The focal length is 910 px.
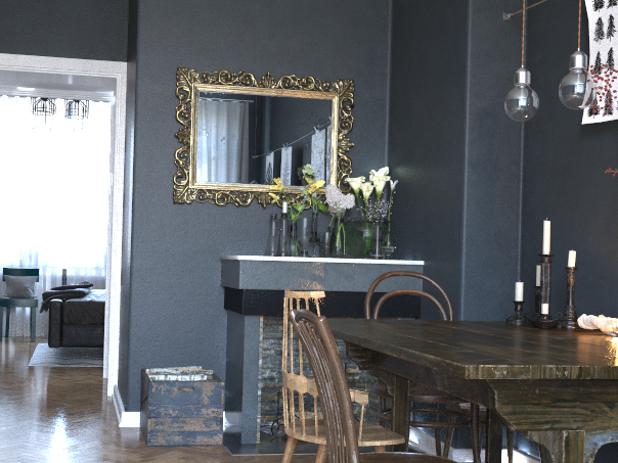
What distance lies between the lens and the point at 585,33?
3.95 metres

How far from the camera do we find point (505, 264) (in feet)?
14.5

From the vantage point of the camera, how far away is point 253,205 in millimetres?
5230

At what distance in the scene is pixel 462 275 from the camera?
172 inches

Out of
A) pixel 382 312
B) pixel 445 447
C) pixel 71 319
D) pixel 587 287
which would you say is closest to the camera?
pixel 587 287

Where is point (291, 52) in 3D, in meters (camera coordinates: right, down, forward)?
(-0.11, -1.04, 5.31)

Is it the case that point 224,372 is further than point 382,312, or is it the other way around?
point 224,372

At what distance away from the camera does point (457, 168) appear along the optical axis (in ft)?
14.6

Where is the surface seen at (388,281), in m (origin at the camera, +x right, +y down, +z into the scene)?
(0.41, 0.26, 4.78)

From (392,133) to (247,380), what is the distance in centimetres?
174

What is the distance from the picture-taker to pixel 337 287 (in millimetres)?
4716

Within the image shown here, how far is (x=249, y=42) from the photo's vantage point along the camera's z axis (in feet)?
17.2

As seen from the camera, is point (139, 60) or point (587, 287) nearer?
point (587, 287)

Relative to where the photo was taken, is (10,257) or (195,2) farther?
(10,257)

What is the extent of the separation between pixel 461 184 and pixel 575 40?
825mm

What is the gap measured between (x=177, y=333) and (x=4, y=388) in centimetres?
187

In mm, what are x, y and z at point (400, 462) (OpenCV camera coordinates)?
(251, 635, 2490)

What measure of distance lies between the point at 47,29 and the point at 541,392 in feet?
15.8

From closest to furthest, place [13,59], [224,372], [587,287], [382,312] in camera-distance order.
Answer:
1. [587,287]
2. [382,312]
3. [224,372]
4. [13,59]

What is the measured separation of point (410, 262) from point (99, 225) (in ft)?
21.1

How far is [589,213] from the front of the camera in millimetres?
3860

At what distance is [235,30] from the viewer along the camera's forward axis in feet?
17.2

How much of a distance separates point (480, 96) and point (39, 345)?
20.8 ft
